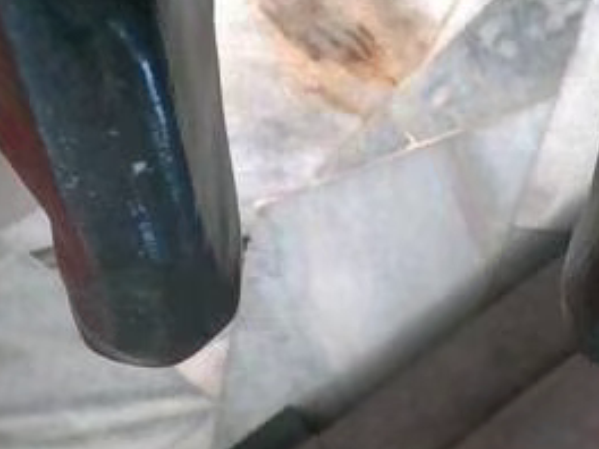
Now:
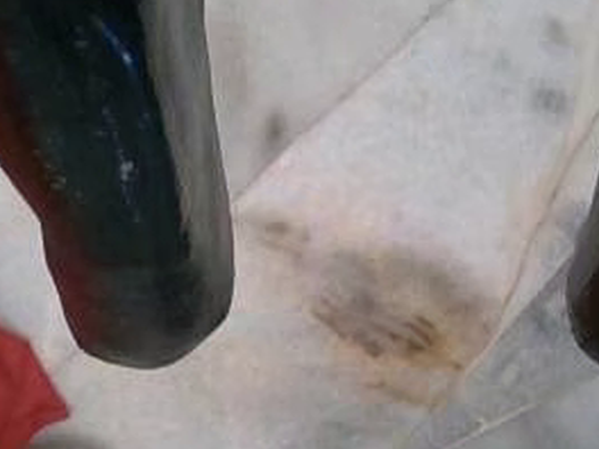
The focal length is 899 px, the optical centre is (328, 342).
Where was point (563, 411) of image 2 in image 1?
[487, 141]
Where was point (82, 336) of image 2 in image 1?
on the gripper
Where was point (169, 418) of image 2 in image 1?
hidden
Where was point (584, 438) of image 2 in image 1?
[504, 171]
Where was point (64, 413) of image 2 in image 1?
hidden
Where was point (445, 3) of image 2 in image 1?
out of view
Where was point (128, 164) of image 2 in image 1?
on the gripper
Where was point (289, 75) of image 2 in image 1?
out of view
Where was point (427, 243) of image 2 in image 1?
out of view
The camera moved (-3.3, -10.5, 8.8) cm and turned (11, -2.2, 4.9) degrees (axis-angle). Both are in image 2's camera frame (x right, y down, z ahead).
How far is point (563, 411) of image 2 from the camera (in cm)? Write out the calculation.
In image 1: (487, 141)
Lens distortion: small
With the camera's turn undone = (487, 141) rotated by (-11, 2.2, -4.9) degrees = (508, 302)
Disparity in y = 302 - 411 = -109 px
Pixels from centre = 302 - 342 = -40 px
Depth = (focal length · move down - pixels from centre · move ahead) / disparity = (899 · (-10.5) - (-40) · 8.8) / (-109) = (-9439.5 - (-352)) / (-109) = -9087.5 / (-109) = 83.4 cm
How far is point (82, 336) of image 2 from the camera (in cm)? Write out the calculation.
In image 1: it moves with the camera, so can't triangulate
Depth ≈ 9.2 cm
